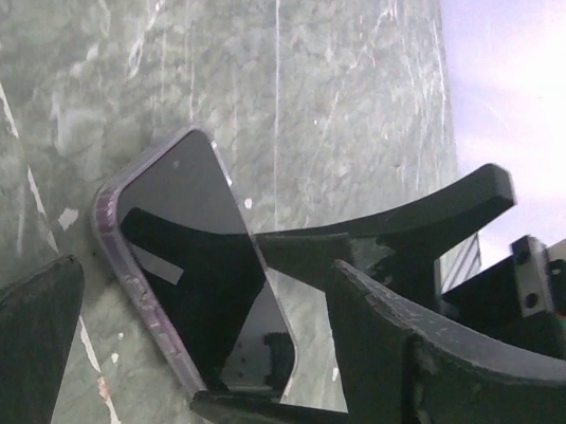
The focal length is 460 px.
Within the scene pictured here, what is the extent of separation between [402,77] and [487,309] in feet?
1.08

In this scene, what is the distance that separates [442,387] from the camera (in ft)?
0.24

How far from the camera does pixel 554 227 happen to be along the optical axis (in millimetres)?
696

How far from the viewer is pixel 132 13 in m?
0.19

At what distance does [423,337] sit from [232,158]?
0.571 ft

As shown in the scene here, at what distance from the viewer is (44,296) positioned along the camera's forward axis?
0.361 ft

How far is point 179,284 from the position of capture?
173 mm

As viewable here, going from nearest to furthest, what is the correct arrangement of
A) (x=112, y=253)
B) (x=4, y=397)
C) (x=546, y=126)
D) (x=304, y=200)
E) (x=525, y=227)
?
(x=4, y=397), (x=112, y=253), (x=304, y=200), (x=546, y=126), (x=525, y=227)

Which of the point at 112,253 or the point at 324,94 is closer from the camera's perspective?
the point at 112,253

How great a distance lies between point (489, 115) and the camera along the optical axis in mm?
683

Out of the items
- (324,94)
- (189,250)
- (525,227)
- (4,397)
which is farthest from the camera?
(525,227)

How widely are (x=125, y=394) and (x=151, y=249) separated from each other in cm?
6.8

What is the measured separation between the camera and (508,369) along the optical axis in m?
0.07

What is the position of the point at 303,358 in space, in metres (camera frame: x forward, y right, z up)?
(0.303, 0.012, -0.096)

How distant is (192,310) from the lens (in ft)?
0.58

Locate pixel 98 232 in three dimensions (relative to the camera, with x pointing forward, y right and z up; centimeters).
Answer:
(14.6, -6.1, -0.7)

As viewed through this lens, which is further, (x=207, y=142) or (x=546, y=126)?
(x=546, y=126)

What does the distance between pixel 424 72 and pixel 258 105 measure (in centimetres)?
34.7

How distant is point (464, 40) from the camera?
66.3 cm

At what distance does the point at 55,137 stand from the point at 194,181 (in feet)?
0.18

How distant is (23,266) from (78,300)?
0.03 metres

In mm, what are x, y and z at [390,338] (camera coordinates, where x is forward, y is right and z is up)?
(94, 21, -25)
